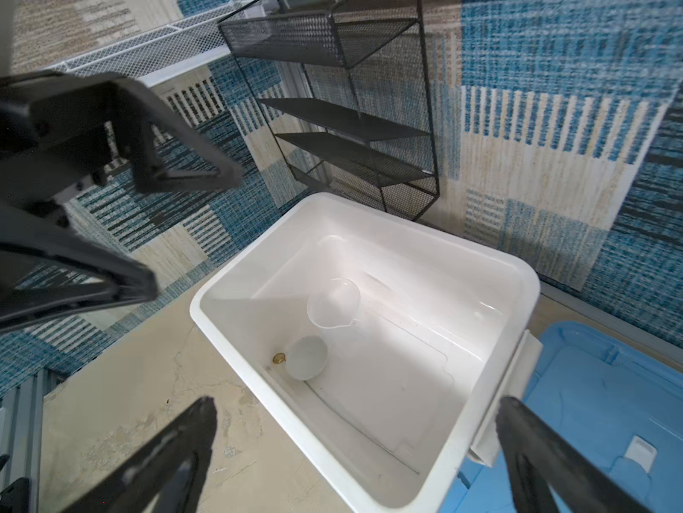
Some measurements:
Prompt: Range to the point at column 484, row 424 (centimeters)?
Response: 19.1

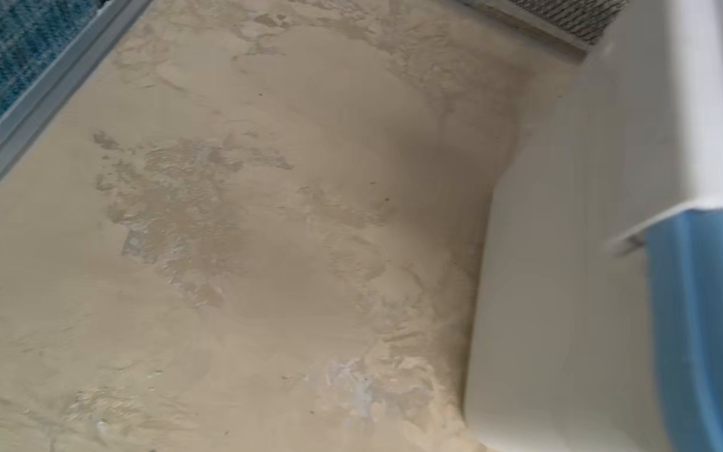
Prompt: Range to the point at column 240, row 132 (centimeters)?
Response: 29.3

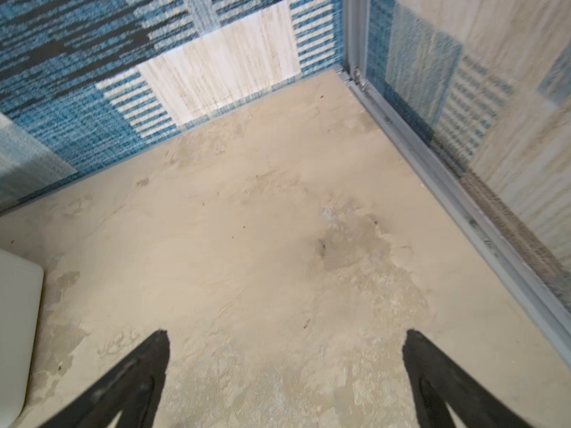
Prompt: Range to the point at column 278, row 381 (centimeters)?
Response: 23.1

